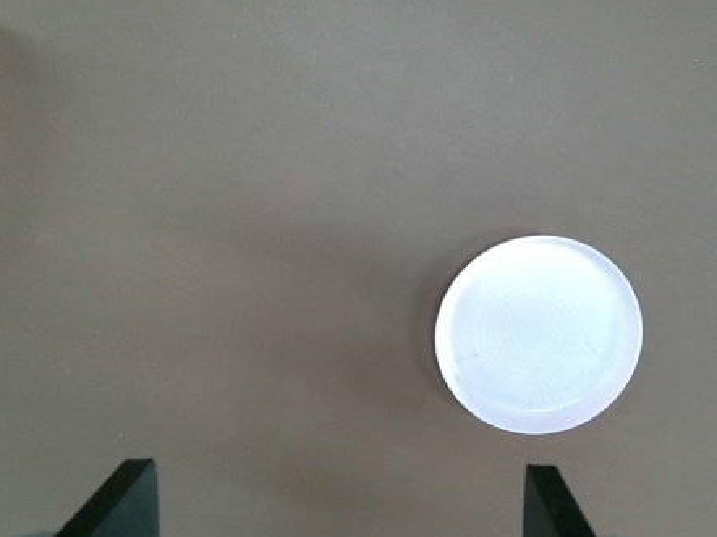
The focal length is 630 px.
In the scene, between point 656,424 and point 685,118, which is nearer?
point 685,118

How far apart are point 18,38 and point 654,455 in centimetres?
69.4

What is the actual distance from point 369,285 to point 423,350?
0.079 m

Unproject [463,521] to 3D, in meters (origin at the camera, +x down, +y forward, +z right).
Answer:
(0.247, 0.613, 0.103)

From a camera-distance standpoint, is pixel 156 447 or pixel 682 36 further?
pixel 156 447

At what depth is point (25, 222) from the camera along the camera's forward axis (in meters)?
0.584

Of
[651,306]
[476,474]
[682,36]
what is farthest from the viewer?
[476,474]

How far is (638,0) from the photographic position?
511 mm

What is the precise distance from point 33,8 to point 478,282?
0.456m

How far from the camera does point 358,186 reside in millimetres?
557

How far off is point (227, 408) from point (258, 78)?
0.307 meters

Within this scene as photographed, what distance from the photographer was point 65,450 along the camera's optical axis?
2.051ft

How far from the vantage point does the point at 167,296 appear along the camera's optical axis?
1.930 feet

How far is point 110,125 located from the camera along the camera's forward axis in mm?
561

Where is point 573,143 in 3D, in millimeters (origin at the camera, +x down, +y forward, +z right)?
(-110, 537, 189)

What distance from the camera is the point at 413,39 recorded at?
0.529 metres

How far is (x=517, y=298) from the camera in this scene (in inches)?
21.94

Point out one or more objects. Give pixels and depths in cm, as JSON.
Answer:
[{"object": "white plate", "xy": [538, 335], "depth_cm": 56.3}]
